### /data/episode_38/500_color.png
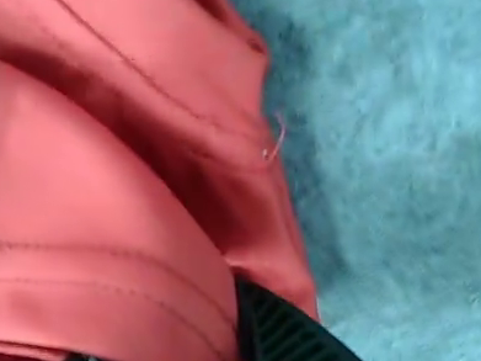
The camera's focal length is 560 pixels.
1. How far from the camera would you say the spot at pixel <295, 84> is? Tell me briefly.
Maybe 141 millimetres.
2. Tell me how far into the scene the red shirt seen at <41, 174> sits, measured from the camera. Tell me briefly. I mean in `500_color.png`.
About 110 millimetres from the camera.
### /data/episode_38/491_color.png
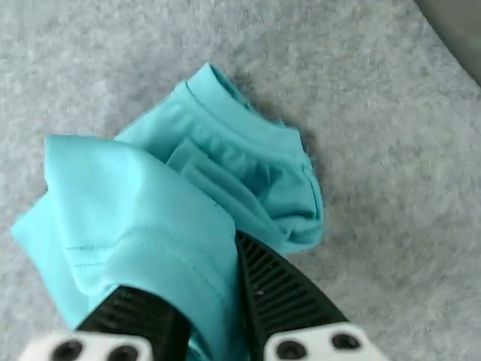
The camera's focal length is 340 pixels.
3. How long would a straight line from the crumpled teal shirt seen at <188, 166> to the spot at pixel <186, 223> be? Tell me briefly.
They're about 57 millimetres apart.
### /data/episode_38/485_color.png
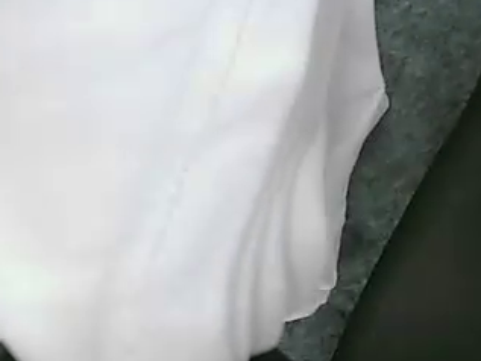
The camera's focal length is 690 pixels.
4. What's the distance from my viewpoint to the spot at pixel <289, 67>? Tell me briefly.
Roughly 112 millimetres from the viewpoint.
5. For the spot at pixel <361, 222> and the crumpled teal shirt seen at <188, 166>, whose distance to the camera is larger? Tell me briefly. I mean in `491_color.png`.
The spot at pixel <361, 222>.
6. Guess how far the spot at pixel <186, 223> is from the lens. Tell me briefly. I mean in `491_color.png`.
I'd estimate 113 millimetres.
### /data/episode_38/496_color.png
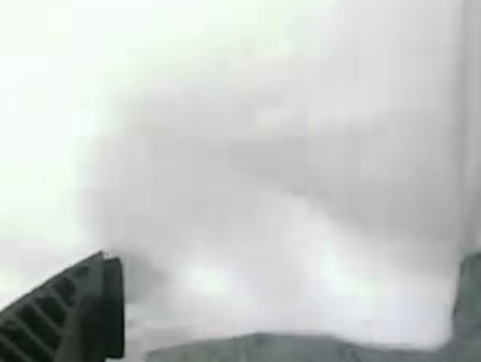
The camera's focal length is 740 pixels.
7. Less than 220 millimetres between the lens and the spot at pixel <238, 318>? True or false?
true
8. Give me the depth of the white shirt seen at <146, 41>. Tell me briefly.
114 millimetres.
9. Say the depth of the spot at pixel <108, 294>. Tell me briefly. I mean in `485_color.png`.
It's 102 millimetres away.
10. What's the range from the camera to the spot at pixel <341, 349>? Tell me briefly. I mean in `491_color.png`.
Close to 75 millimetres.
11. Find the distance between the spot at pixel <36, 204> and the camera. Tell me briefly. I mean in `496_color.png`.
Somewhere near 129 millimetres.
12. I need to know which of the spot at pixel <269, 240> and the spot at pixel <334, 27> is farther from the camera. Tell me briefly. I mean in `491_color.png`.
That's the spot at pixel <334, 27>.
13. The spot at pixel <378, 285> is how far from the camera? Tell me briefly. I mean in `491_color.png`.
I'd estimate 210 millimetres.
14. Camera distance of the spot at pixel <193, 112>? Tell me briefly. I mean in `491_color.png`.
It's about 171 millimetres away.
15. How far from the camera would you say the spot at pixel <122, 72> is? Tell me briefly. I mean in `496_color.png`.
I'd estimate 117 millimetres.
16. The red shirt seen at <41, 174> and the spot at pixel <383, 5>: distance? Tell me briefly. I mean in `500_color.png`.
They're about 84 millimetres apart.
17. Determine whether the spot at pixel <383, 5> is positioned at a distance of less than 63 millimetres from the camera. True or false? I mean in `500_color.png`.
false
